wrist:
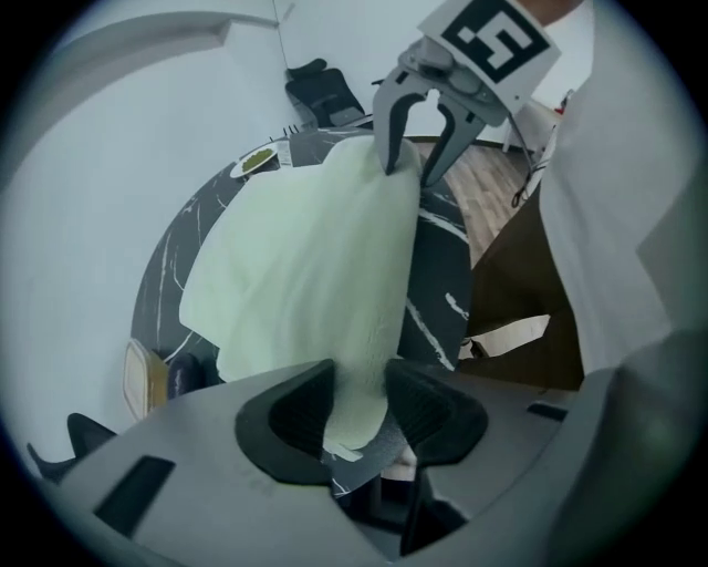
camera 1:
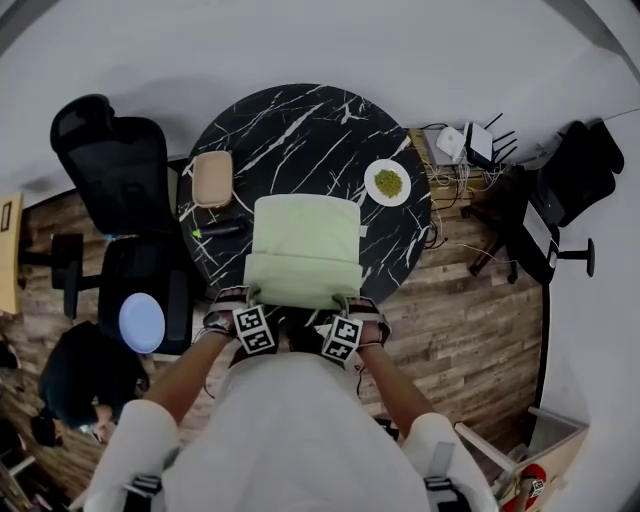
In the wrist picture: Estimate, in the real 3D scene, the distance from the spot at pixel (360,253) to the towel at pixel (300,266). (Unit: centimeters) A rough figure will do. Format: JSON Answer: {"value_cm": 5}
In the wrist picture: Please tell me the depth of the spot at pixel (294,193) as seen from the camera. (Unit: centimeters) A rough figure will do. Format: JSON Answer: {"value_cm": 22}
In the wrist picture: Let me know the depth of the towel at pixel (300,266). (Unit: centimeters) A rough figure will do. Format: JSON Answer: {"value_cm": 13}
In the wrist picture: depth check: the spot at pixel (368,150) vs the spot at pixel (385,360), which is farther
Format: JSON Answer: {"value": "spot at pixel (368,150)"}
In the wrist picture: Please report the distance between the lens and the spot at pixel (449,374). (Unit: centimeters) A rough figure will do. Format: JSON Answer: {"value_cm": 6}
